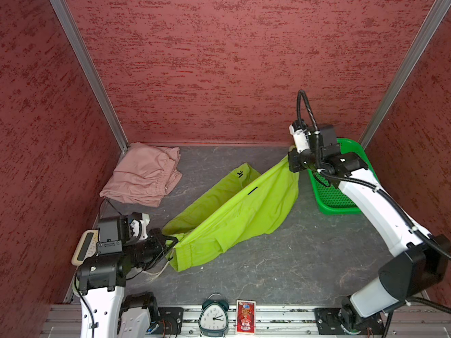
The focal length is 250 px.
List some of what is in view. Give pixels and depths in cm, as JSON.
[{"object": "pink shorts", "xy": [146, 173], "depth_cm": 108.6}]
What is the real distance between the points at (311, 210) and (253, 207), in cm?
32.9
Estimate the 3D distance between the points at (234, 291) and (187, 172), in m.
0.541
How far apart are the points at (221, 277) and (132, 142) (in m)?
0.815
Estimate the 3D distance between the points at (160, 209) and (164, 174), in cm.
15.8
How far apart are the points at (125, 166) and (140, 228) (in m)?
0.602
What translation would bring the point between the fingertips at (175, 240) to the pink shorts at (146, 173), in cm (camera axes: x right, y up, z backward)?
-21.1, 19.1, -36.4
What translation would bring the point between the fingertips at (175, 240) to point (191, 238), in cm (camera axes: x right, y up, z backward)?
4.9, 1.2, 1.6
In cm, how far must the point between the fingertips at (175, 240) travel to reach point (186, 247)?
8.0
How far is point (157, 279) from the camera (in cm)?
82.8
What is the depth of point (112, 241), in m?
0.532
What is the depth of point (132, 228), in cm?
65.0
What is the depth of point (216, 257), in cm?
86.9
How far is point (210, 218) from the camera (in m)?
0.721
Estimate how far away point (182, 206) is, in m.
1.024
